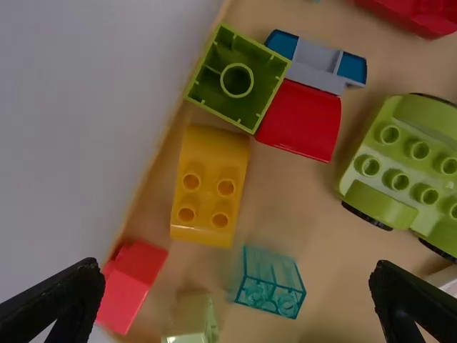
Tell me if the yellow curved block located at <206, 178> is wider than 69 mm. nope
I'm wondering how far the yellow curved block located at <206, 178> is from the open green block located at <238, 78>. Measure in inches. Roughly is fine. 2 in
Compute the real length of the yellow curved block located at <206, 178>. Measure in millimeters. 59 mm
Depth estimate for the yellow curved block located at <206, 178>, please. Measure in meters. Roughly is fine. 0.13 m
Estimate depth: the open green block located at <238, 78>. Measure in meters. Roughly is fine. 0.12 m
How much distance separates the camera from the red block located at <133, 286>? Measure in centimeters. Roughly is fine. 13 cm
